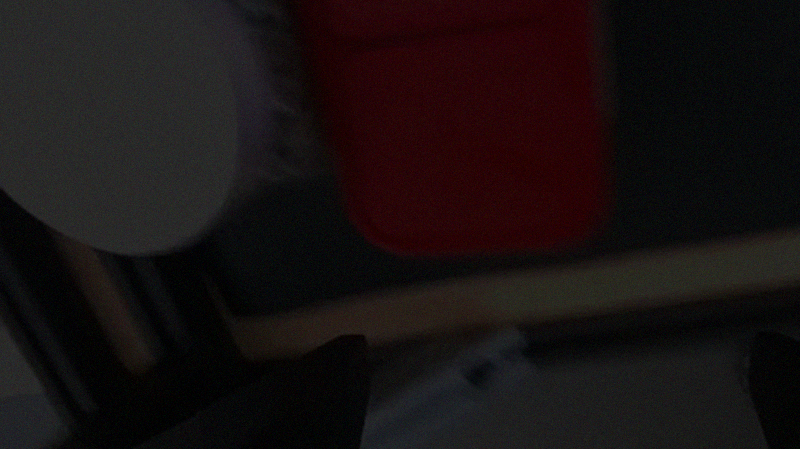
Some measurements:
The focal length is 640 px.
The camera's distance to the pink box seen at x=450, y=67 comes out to 4.2 inches.
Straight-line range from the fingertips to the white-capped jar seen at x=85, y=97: 3.2 inches.
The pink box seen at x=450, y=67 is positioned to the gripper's left.
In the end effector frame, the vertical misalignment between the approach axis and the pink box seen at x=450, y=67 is 1.9 inches up.
